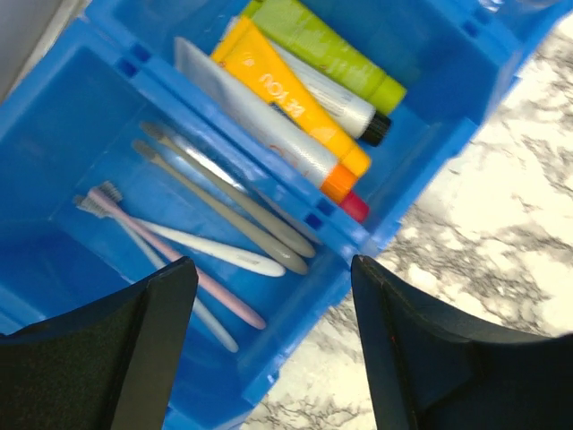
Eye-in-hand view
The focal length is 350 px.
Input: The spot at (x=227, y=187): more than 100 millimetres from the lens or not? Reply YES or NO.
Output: YES
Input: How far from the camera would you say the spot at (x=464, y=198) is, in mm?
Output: Depth: 335 millimetres.
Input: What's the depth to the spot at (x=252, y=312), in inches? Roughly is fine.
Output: About 12 inches.
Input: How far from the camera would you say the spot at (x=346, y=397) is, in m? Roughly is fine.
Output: It's 0.33 metres away.
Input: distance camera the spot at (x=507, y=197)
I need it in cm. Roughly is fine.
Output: Somewhere near 34 centimetres.
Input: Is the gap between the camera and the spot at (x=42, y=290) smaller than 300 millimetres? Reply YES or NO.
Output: YES
